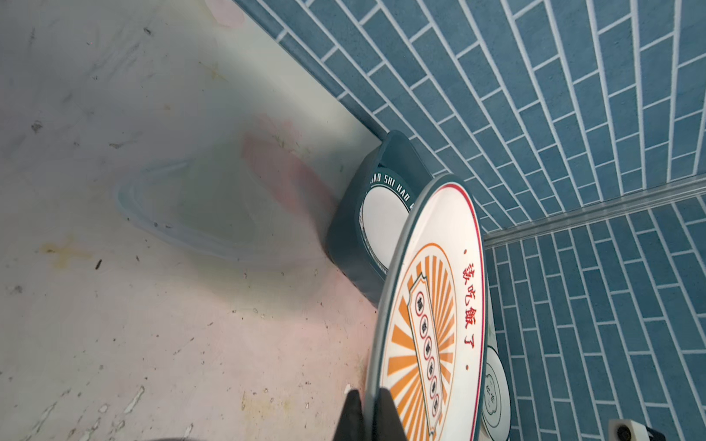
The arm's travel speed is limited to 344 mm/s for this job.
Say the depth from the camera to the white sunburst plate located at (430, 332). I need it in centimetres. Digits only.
16.6
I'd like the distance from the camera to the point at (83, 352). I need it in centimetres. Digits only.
19.8
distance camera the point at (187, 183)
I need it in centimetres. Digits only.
27.8
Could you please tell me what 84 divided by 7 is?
12
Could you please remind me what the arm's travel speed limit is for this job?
The arm's travel speed limit is 344 mm/s.
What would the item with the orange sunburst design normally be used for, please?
Serving food
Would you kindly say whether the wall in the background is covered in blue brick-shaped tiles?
Yes, the wall has blue brick-shaped tiles.
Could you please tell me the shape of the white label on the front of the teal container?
Round
